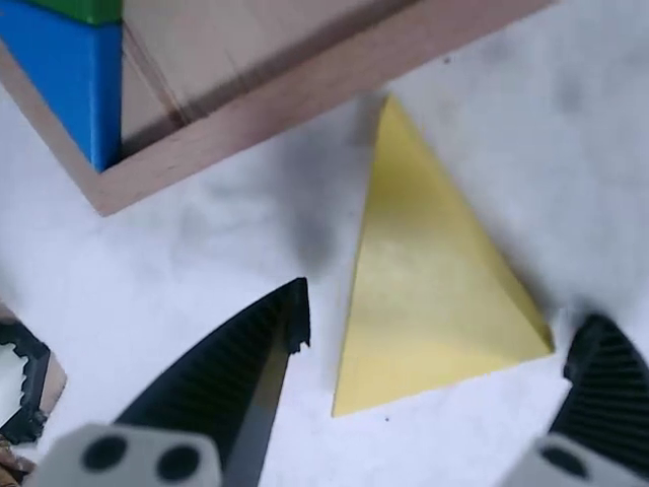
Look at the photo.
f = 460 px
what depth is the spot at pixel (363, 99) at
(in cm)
11.2 cm.
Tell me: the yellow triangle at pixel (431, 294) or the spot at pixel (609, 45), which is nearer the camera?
The spot at pixel (609, 45).
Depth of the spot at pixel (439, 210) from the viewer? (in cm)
11.9 cm.
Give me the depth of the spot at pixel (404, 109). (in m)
0.111 m.
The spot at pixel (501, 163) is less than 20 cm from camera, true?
Yep.
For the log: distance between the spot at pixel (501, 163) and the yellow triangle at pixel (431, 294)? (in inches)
1.6 in.
